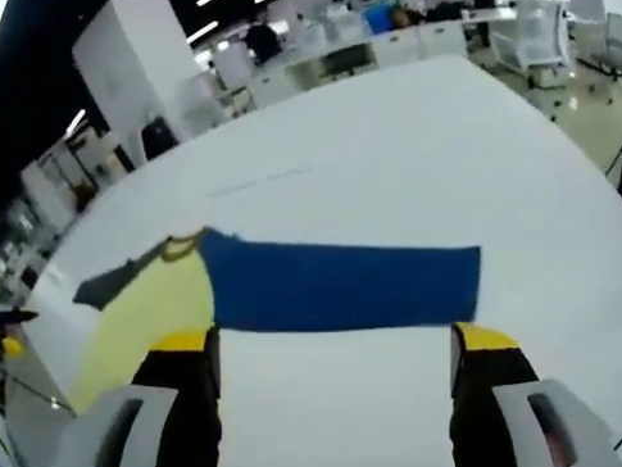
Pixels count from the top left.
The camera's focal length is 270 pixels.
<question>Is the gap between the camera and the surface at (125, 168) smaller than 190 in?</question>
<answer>yes</answer>
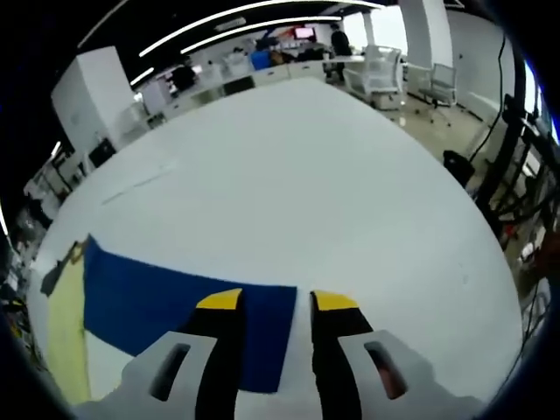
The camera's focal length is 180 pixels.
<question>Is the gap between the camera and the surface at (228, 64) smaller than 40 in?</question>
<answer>no</answer>
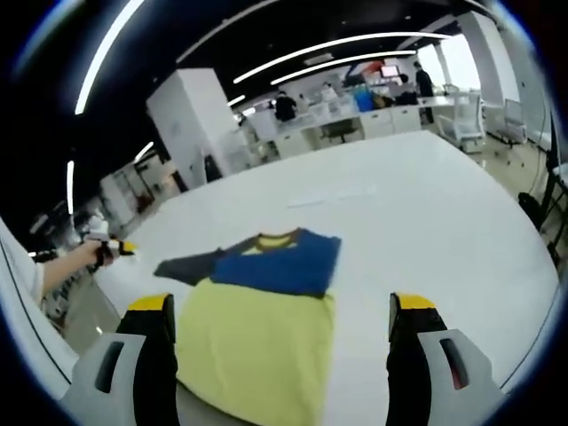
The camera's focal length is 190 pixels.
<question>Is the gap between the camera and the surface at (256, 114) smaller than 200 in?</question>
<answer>yes</answer>
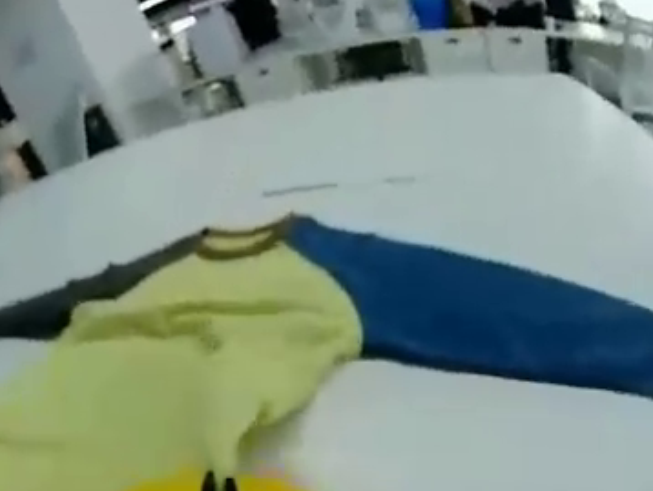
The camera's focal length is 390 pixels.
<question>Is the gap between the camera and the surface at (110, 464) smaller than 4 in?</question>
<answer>no</answer>
